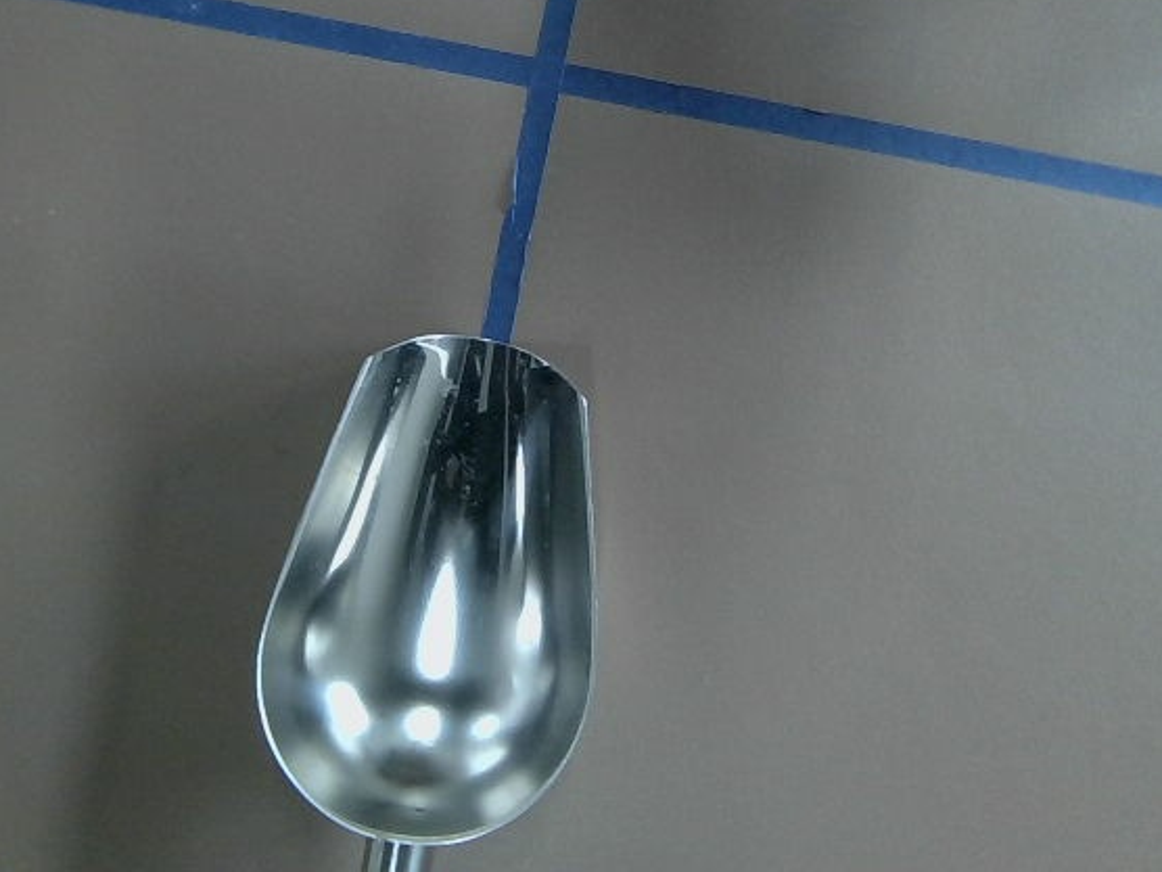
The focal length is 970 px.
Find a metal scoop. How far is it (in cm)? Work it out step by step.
Location: (425, 653)
Edge pixels: (272, 603), (592, 603)
Apparent span = 592 − 272 = 320 px
Physical span ≈ 9.8 cm
Depth = focal length × physical span ÷ apparent span = 970 × 9.8 ÷ 320 = 29.7 cm
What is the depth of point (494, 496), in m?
0.301
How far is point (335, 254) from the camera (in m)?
0.318
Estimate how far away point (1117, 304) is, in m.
0.317
